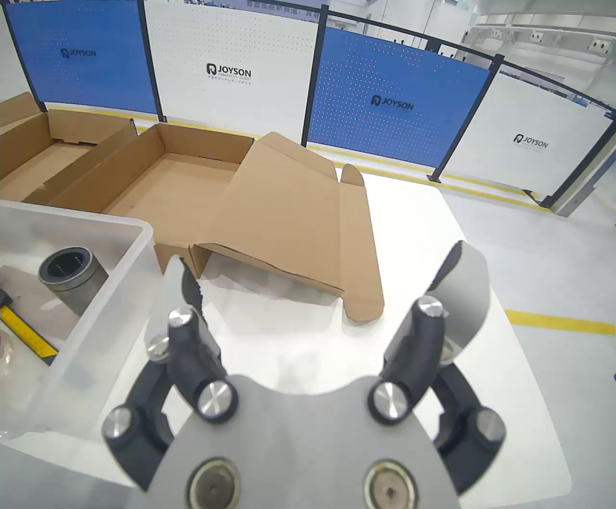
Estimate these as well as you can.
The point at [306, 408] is 0.211 meters above the table.
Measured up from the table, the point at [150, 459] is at 0.195 meters.
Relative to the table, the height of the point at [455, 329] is 0.212 meters.
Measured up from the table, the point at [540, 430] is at 0.000 meters.
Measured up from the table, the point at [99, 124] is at 0.055 meters.
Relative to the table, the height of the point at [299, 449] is 0.212 meters.
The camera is 0.280 meters above the table.
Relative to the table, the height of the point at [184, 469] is 0.208 meters.
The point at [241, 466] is 0.210 meters above the table.
